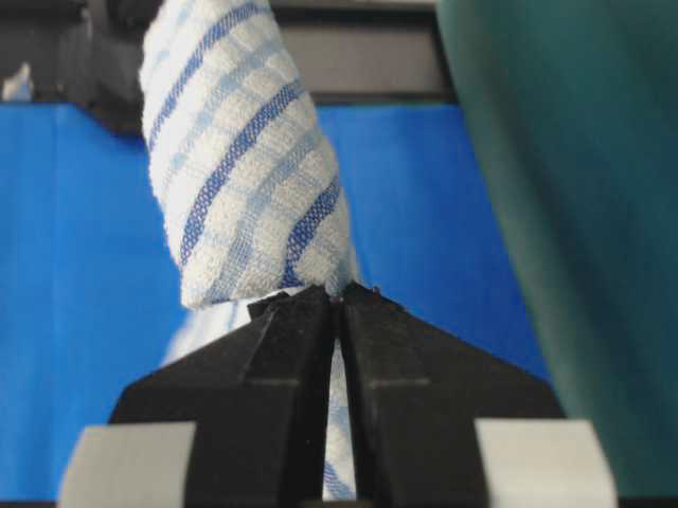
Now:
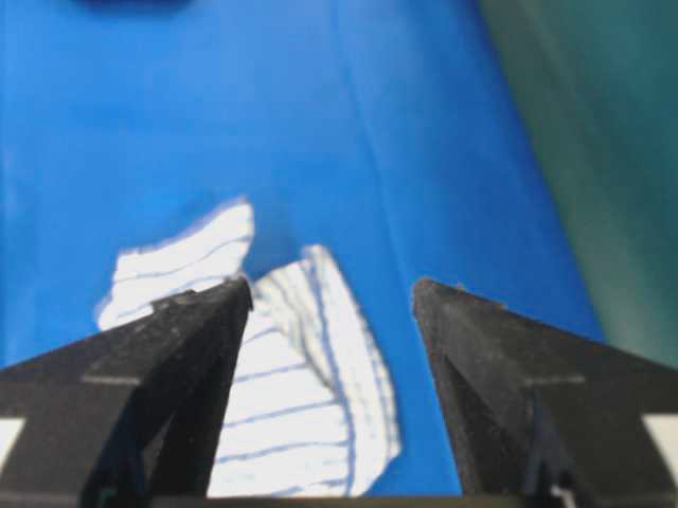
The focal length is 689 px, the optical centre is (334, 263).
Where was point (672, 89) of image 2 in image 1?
[605, 213]
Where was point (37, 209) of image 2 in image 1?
[68, 314]
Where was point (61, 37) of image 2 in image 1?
[90, 162]
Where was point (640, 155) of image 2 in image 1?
[583, 264]
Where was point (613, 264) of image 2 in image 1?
[566, 356]
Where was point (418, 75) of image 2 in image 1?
[398, 185]
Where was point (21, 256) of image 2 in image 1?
[54, 356]
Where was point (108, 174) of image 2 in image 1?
[128, 282]
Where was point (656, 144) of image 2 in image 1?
[595, 257]
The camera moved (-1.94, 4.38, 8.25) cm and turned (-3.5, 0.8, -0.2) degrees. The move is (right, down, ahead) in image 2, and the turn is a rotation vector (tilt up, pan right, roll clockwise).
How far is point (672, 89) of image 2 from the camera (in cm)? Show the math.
In image 1: (605, 213)
Lens distortion: small
Corrected for the turn = (605, 213) rotated by (3.5, -0.8, 0.2) degrees = (596, 172)
Parallax in y = 172 - 89 = 83 px
Pixels from centre = 172 - 263 = -91 px
Depth = (focal length × move down - pixels from centre × move ahead) / parallax = (689 × 4.38 - (-91) × 8.25) / 83 = (3017.82 - (-750.75)) / 83 = 3768.57 / 83 = 45.4 cm
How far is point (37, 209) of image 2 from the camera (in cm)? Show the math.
In image 1: (68, 314)
Lens distortion: small
Corrected for the turn = (68, 314) rotated by (3.5, -0.8, 0.2) degrees = (57, 271)
Parallax in y = 271 - 209 = 62 px
Pixels from centre = 271 - 263 = 8 px
Depth = (focal length × move down - pixels from centre × move ahead) / parallax = (689 × 4.38 - 8 × 8.25) / 62 = (3017.82 - 66) / 62 = 2951.82 / 62 = 47.6 cm
